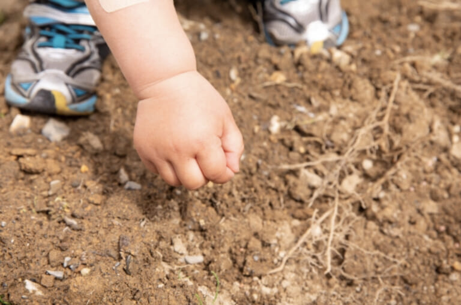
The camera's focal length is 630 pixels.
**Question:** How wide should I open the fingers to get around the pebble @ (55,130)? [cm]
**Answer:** 2.2

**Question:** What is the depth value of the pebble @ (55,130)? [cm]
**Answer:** 65.1

